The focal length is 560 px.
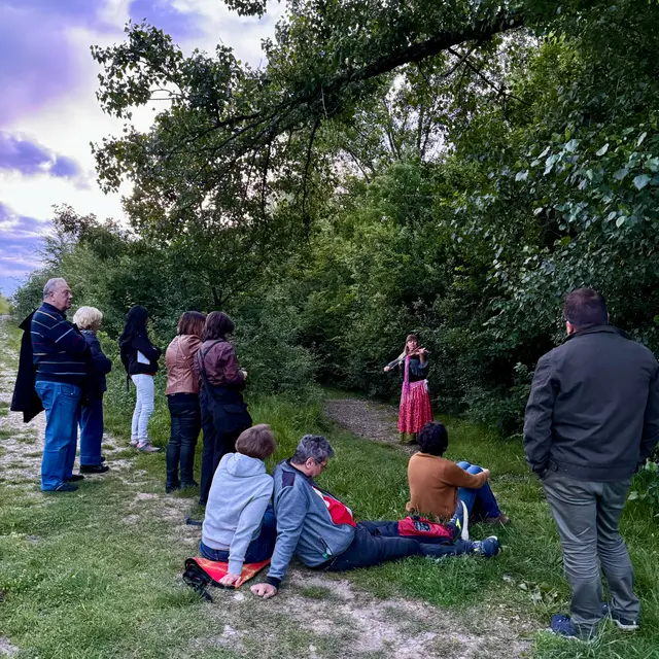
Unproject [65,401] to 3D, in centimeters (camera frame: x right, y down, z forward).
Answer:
(-259, 70, 548)

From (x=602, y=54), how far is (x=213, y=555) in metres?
5.37

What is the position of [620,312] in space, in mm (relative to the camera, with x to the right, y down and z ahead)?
(3097, -181, 5941)

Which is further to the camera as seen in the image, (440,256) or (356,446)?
(440,256)

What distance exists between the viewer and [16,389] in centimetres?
552

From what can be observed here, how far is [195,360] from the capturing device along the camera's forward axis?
16.6ft

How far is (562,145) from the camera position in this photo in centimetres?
418

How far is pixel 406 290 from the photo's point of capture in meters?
14.3

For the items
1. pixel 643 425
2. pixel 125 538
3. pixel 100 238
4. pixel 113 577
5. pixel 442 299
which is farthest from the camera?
pixel 100 238

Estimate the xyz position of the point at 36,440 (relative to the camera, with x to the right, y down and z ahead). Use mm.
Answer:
(-4058, 1533, 7730)

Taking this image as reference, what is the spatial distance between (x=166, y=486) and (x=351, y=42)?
549 centimetres

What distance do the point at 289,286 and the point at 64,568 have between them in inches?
599

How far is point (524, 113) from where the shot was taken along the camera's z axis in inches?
324

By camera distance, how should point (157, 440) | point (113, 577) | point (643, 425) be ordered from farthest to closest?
point (157, 440) > point (113, 577) > point (643, 425)

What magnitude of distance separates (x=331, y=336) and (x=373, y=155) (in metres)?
6.45

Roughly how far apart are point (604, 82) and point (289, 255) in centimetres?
707

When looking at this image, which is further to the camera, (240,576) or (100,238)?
(100,238)

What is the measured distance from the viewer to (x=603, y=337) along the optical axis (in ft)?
9.76

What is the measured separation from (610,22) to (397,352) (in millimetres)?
10437

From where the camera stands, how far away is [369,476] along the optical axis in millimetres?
6219

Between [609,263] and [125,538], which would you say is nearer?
[125,538]

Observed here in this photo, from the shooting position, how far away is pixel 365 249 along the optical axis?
16.1 metres

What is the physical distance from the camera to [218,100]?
7797mm
